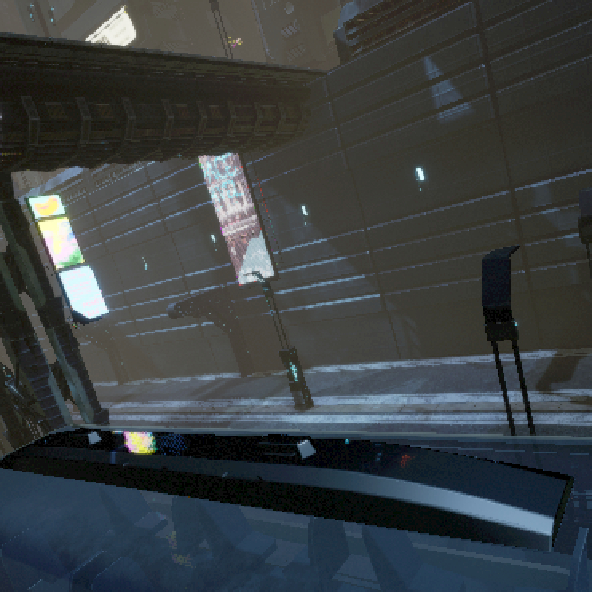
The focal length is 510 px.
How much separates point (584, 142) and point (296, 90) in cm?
1044

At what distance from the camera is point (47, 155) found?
1399cm

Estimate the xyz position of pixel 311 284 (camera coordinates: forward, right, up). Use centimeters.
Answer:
(2385, 84, 41)

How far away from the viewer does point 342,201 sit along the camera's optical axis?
2173cm

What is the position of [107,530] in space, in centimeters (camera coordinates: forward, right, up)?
(771, -284, -360)

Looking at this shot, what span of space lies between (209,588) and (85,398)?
8.49 metres

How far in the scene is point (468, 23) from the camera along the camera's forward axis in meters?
16.9

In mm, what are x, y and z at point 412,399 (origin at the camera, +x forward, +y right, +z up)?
(17290, 4112, -3668)

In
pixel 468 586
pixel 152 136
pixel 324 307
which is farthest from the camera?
pixel 324 307

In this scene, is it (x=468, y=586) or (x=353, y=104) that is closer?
(x=468, y=586)

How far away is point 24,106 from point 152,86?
378 centimetres

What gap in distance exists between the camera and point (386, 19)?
1912 cm

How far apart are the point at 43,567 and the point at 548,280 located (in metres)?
16.8

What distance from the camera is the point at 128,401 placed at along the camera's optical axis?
1169 inches

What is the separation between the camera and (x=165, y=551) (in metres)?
6.31

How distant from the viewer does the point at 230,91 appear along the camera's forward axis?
17621 mm

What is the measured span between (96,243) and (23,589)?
29925 millimetres

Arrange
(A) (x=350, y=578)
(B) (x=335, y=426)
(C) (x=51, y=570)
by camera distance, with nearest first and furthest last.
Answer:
(C) (x=51, y=570)
(A) (x=350, y=578)
(B) (x=335, y=426)

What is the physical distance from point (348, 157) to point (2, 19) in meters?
58.3

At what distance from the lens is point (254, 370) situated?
27497mm

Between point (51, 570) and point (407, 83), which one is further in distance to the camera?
point (407, 83)

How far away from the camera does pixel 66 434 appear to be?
5.78 metres

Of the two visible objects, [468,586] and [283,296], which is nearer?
[468,586]
